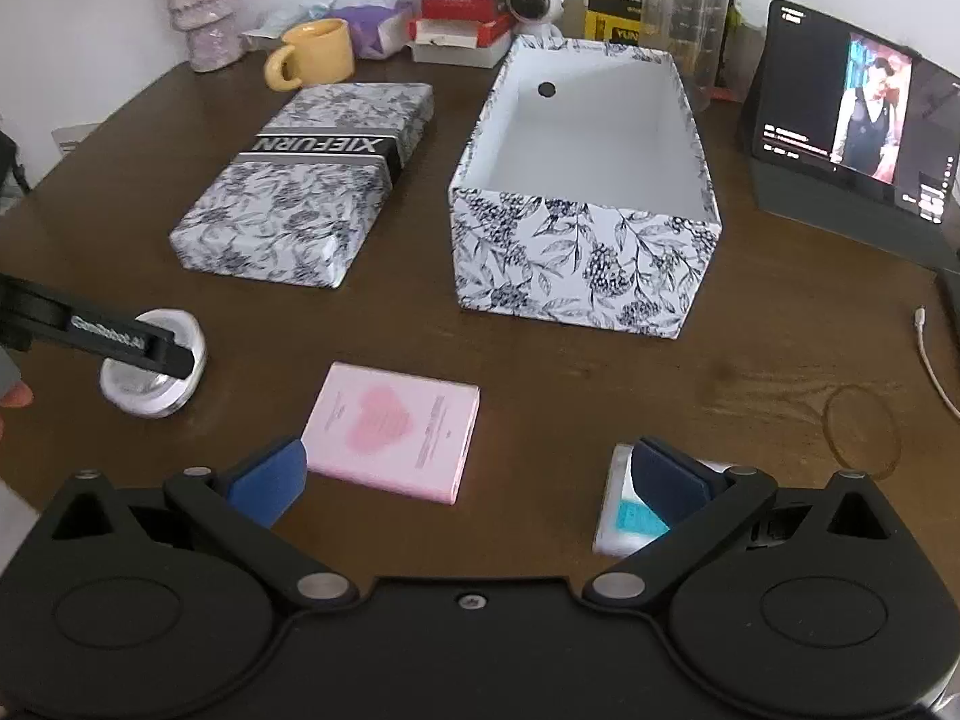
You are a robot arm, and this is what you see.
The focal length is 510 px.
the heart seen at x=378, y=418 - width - 3.9 centimeters
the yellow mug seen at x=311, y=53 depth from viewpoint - 56.9 centimeters
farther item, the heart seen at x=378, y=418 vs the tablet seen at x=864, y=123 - the tablet
